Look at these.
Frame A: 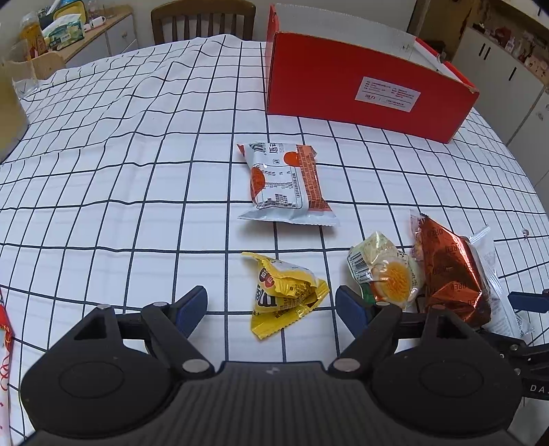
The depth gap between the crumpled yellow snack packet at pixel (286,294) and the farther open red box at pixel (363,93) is 110 mm.
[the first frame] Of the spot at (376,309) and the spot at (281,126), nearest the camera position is the spot at (376,309).
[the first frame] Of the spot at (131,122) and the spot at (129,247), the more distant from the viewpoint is the spot at (131,122).
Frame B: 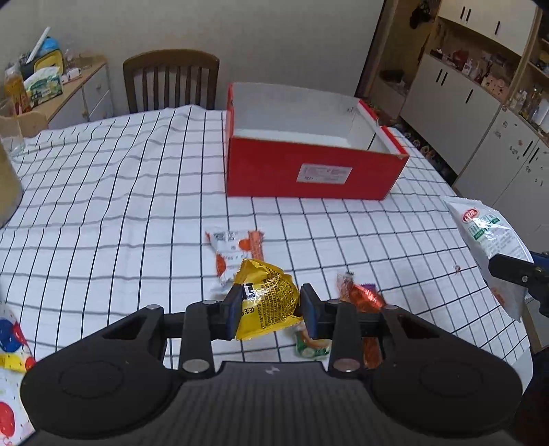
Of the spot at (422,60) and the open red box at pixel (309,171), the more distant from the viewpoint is the spot at (422,60).
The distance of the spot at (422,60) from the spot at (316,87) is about 1631 mm.
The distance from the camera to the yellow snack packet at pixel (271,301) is 138 mm.
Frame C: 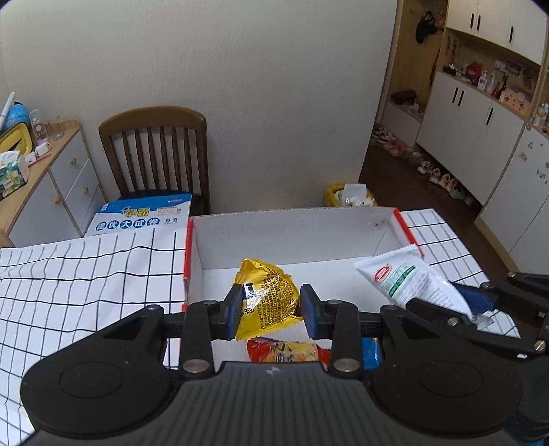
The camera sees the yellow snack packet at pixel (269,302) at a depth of 133 mm.
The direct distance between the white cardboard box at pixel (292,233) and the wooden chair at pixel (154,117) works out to 750 mm.
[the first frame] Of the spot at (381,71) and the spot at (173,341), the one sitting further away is the spot at (381,71).
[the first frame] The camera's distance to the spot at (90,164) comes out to 224 mm.
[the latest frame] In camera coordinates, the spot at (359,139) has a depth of 1128 mm.
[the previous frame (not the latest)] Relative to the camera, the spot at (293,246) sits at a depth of 340 mm.
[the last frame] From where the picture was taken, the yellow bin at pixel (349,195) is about 1209 mm away.
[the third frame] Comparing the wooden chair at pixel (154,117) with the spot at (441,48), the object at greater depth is the spot at (441,48).
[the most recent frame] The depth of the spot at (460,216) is 1680 mm.
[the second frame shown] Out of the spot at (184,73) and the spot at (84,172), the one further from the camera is the spot at (184,73).
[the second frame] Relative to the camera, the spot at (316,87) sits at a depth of 1180 mm.
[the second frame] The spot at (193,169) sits 406 mm from the camera.
